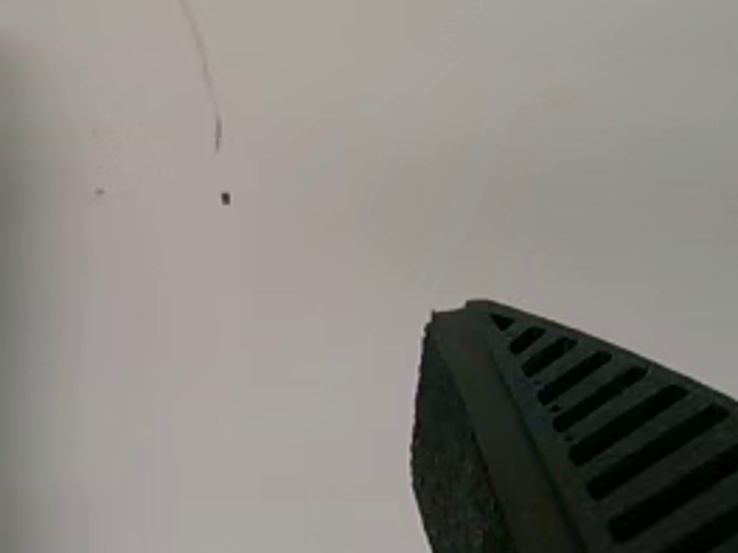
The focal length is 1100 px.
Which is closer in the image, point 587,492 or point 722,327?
point 587,492

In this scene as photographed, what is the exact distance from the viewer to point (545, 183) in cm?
52.2

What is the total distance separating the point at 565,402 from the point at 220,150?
41.9 centimetres

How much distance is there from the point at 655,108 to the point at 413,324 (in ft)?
0.540

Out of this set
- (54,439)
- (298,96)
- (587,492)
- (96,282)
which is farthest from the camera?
(298,96)

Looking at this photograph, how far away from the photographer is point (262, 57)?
534mm

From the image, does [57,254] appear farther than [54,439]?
Yes

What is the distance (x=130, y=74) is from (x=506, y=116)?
0.181m

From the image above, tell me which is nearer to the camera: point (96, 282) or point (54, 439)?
point (54, 439)

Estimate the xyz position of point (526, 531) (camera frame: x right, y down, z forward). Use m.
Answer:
(0.012, 0.020, 0.090)

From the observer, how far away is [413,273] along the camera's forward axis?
49.4cm

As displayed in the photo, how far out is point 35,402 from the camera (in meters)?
0.448

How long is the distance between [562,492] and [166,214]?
415 millimetres

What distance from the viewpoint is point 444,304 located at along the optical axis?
50.4cm

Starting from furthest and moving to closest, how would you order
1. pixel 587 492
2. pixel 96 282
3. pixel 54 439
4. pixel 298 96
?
pixel 298 96
pixel 96 282
pixel 54 439
pixel 587 492

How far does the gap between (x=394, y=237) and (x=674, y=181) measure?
13.3 centimetres

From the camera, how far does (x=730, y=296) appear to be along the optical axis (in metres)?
0.508

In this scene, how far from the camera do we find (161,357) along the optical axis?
0.463 metres

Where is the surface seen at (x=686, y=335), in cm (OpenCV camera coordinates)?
(13.2, 2.5, 49.8)

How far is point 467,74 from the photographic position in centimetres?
54.3

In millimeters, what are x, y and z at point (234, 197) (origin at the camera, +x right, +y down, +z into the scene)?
(-62, -36, 499)

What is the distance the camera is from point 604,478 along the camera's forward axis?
3.76 inches

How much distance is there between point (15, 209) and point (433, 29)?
22.3 centimetres
